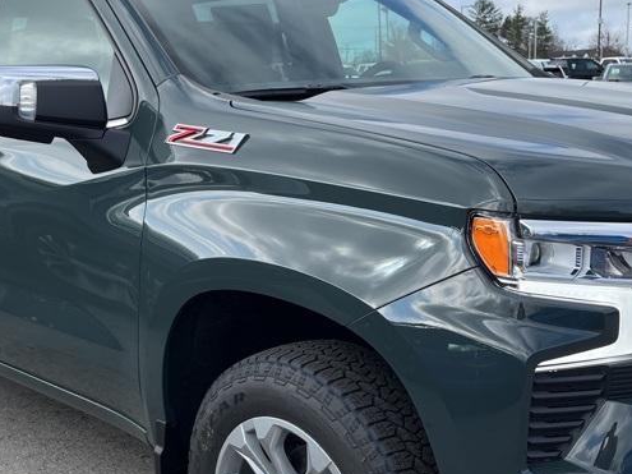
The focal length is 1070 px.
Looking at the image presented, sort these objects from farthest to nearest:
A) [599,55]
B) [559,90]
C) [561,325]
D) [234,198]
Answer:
[599,55] > [559,90] > [234,198] > [561,325]

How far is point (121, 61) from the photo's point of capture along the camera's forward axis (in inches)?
120

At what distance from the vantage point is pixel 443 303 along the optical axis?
2163 millimetres

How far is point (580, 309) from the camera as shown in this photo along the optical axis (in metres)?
2.07

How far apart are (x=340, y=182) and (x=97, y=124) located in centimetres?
83

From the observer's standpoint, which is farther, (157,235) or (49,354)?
(49,354)

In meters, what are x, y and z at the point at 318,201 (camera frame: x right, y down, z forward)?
(0.01, -0.08, 2.44)

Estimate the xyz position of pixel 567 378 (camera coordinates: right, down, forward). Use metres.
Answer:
(0.49, 0.28, 2.07)

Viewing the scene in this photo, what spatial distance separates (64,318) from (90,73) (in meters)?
0.77

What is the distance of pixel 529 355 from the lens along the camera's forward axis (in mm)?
2065

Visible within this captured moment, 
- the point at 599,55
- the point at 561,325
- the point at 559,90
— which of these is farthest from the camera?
the point at 599,55

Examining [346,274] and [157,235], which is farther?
[157,235]

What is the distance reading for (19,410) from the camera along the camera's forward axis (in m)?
4.70

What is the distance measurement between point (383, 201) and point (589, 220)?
1.45 ft

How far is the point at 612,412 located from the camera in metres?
2.09

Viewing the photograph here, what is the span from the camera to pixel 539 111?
271 centimetres

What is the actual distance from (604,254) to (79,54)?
182cm

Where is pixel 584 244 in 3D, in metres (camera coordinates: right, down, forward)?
(0.53, 0.02, 2.09)

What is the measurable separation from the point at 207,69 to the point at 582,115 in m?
1.04

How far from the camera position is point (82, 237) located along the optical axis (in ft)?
9.96

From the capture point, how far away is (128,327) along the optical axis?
2928mm

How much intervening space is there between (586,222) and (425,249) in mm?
330

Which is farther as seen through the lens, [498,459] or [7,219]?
[7,219]
